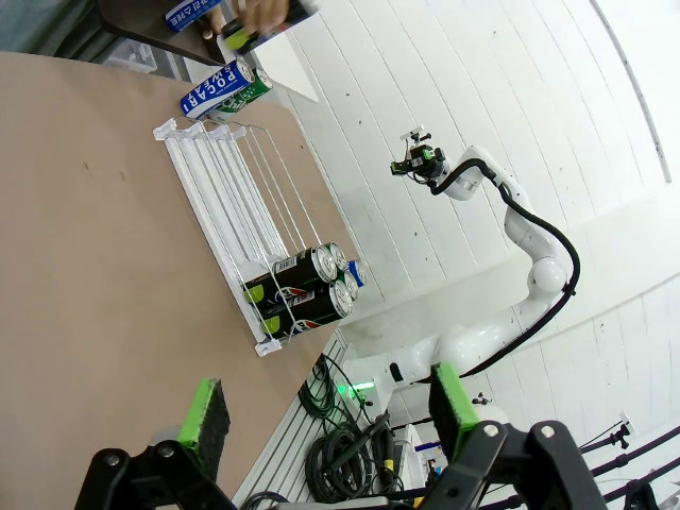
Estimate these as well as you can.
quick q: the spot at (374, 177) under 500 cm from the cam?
yes
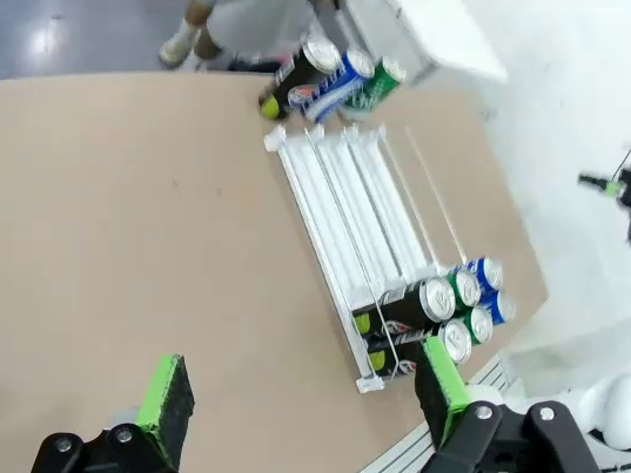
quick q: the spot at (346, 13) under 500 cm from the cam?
yes
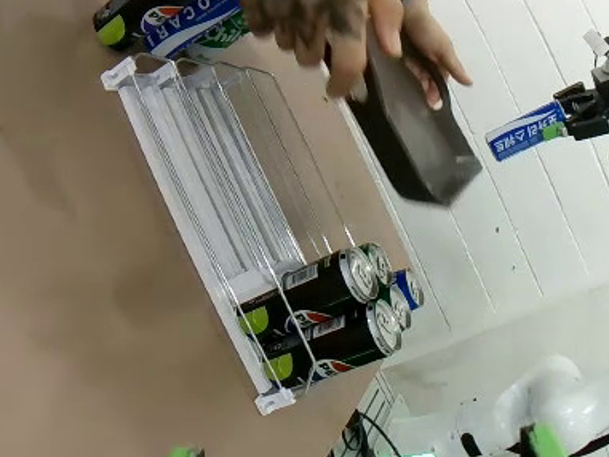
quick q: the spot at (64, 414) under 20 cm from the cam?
no
